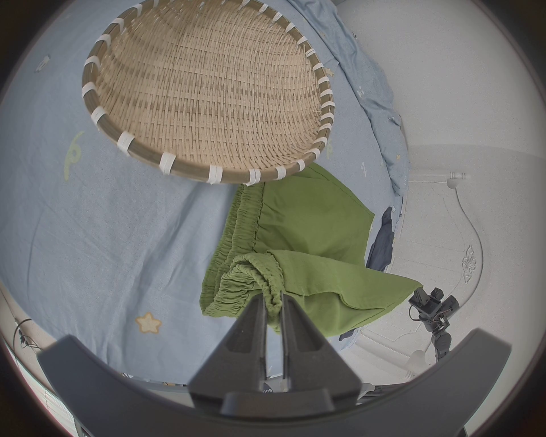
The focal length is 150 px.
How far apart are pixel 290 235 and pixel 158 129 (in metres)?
0.221

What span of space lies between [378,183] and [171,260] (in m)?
0.681

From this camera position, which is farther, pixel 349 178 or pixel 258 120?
pixel 349 178

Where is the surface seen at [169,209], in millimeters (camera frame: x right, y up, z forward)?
(-113, 11, 141)

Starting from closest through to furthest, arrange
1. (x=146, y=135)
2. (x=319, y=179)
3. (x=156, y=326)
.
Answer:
(x=146, y=135) → (x=156, y=326) → (x=319, y=179)

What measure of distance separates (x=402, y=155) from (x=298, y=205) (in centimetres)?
77.1

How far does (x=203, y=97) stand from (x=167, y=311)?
0.901ft

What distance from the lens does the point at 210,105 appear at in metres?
0.146

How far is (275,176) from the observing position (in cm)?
11.9

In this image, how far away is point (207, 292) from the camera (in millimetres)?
165

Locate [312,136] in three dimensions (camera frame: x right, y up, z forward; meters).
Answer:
(0.054, 0.110, 0.177)

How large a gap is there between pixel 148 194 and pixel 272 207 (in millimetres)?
153

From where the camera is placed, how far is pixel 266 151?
0.595 feet

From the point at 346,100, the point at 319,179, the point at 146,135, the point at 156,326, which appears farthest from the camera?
the point at 346,100

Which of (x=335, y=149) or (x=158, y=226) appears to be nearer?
(x=158, y=226)

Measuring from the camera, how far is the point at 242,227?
0.183 meters

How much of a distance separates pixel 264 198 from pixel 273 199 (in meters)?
0.015

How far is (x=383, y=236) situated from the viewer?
587mm

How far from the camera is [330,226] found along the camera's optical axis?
0.302 metres

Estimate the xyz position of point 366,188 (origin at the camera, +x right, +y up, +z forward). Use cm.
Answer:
(31.2, 10.2, 43.5)

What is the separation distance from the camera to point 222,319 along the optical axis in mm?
192

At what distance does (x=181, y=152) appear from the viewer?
13.4 centimetres
